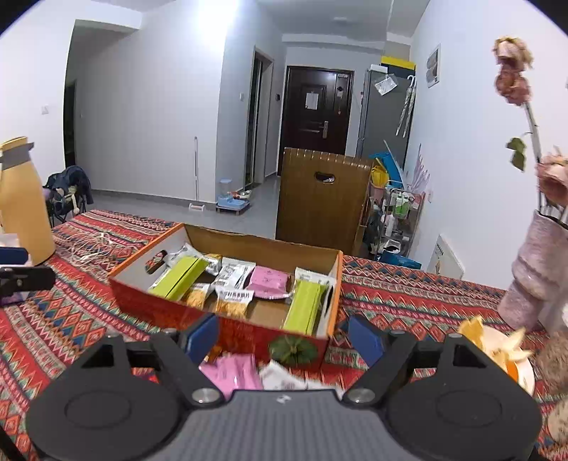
Camera distance of the dark door near (316, 117)? Answer in a sentence. The estimated depth of the dark door near (316, 117) from the camera is 4.065 m.
Camera distance of the patterned cloth near (71, 318)? Answer in a sentence. The estimated depth of the patterned cloth near (71, 318) from the camera is 0.316 m.
Camera distance of the loose packets near (248, 373)? Answer in a sentence. The estimated depth of the loose packets near (248, 373) from the camera is 0.272 m.
Camera distance of pixel (225, 260)? Answer in a sentence. The estimated depth of pixel (225, 260) from the camera is 0.482 m.
Camera distance of pixel (445, 274)? Answer in a sentence. The estimated depth of pixel (445, 274) from the camera is 1.080 m.
Camera distance of pixel (267, 75)? Answer in a sentence. The estimated depth of pixel (267, 75) from the camera is 3.332 m.
need distance pixel (279, 380) to the dark door near (316, 117)
Answer in a sentence. The straight-line distance between pixel (279, 380) and the dark door near (316, 117) is 4.584 m.
